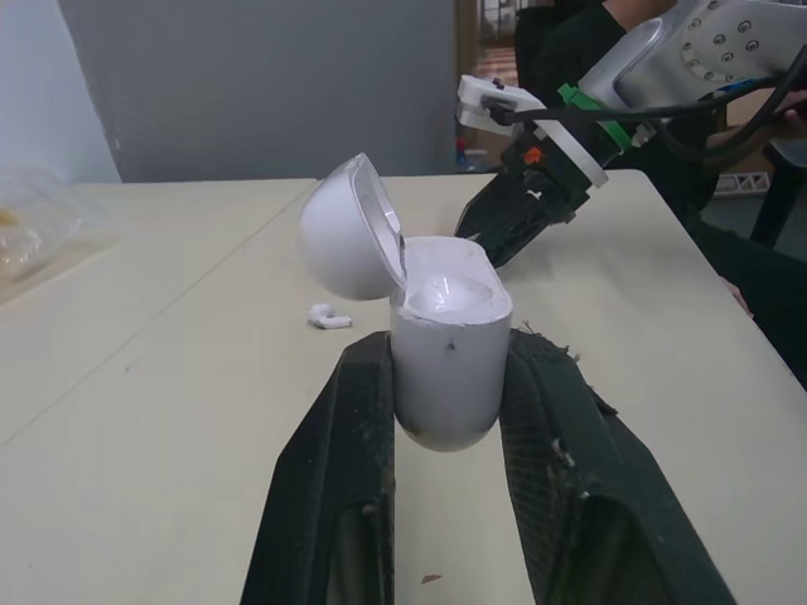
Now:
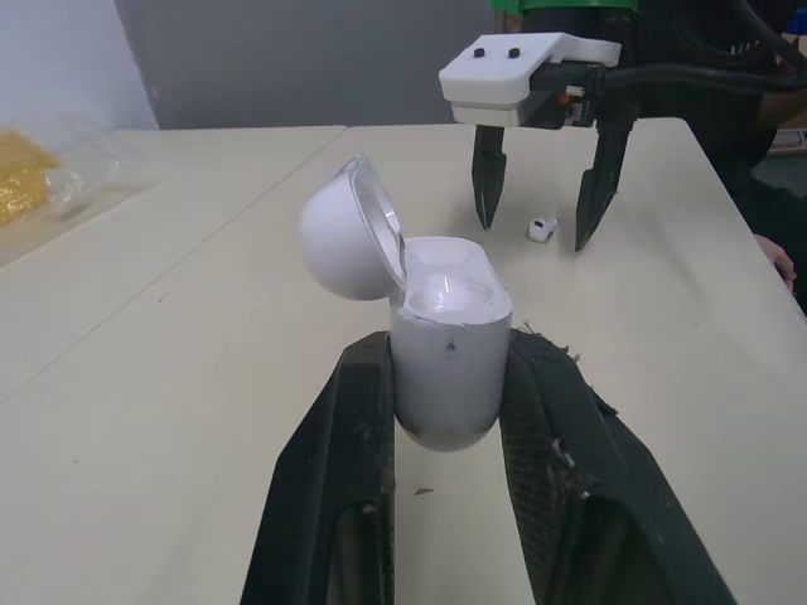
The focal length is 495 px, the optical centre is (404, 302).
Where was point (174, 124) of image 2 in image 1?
[138, 177]
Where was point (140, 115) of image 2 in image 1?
[102, 168]
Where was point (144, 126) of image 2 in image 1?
[106, 180]
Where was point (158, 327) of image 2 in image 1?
[125, 399]
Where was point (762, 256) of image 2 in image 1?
[734, 306]
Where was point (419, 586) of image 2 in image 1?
out of view
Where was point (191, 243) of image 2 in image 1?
[159, 304]
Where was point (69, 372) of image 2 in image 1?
[24, 455]
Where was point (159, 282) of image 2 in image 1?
[125, 348]
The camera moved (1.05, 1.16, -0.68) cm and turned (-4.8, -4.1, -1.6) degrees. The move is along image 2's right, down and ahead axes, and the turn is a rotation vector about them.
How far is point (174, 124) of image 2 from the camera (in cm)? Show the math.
In image 1: (138, 177)
Lens distortion: small
With the camera's turn undone = (138, 177) rotated by (4.8, 4.1, 1.6) degrees = (180, 130)
Parallax in x = 180 − 174 = 6 px, too small to triangulate
Depth by eye ≈ 80.8 cm
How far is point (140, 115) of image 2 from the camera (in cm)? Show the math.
In image 1: (102, 168)
Lens distortion: small
With the camera's turn undone = (102, 168) rotated by (4.8, 4.1, 1.6) degrees = (146, 121)
Parallax in x = 146 − 140 = 6 px, too small to triangulate
Depth by eye ≈ 78.2 cm
